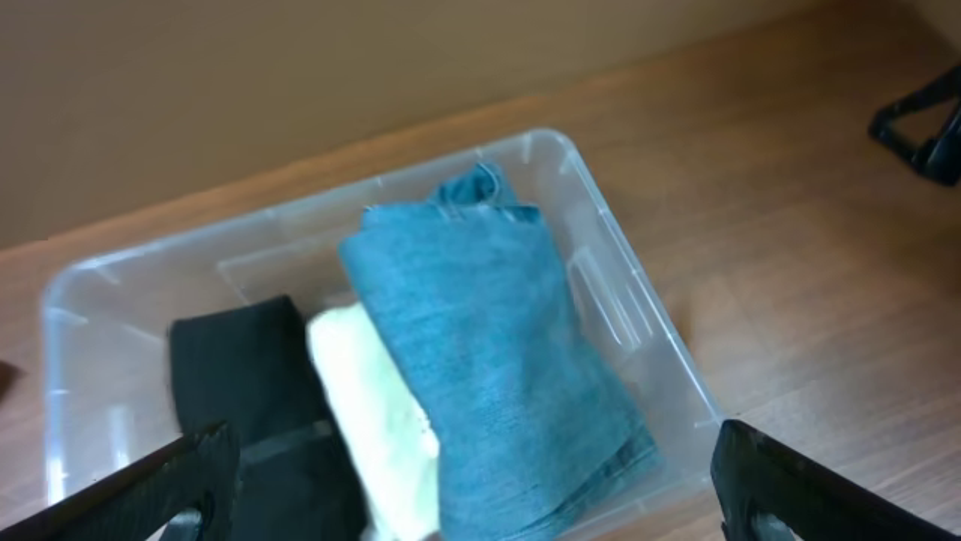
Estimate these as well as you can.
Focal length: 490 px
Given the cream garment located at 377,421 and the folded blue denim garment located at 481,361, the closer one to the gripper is the folded blue denim garment.
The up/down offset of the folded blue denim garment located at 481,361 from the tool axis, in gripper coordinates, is 0.097 metres down.
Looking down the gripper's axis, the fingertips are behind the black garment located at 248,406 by 0.206 metres.
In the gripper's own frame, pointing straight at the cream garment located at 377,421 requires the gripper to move down.
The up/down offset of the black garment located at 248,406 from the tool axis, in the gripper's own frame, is 0.174 metres down.
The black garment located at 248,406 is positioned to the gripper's left.
